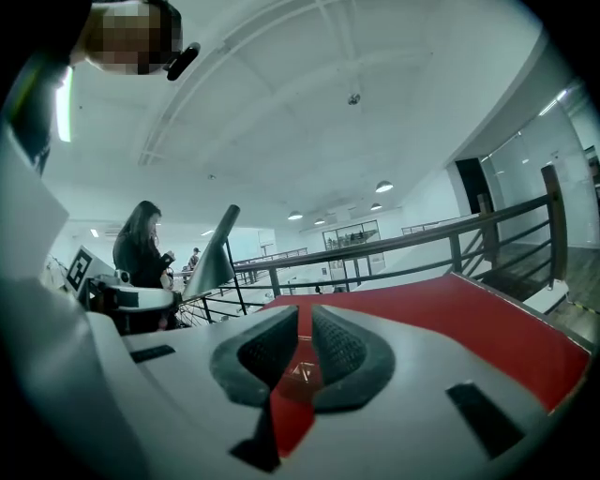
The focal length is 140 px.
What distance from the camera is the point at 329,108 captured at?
2.274 meters

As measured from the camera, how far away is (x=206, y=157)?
9.329 ft

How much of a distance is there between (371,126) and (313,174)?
8.214 ft

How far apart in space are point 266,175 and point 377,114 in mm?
3614

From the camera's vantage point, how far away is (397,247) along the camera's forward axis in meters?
0.830

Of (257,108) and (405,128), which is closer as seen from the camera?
(257,108)

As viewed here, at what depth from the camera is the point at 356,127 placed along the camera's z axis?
2.839 metres

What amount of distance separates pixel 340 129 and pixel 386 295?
375.8 centimetres

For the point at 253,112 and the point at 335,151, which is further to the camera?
the point at 335,151

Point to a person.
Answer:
(141, 255)

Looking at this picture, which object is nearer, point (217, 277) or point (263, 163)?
point (217, 277)

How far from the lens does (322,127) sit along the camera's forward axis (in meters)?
2.818

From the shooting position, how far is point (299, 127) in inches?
106.76

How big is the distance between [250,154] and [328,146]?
7.004ft

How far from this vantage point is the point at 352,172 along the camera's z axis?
502.2 cm

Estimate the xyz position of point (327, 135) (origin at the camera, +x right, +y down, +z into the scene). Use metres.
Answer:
(0.681, -2.558, 3.088)

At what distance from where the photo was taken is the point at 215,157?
116.25 inches

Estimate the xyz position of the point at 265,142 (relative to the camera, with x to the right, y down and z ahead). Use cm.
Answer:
(-84.1, -228.1, 297.8)
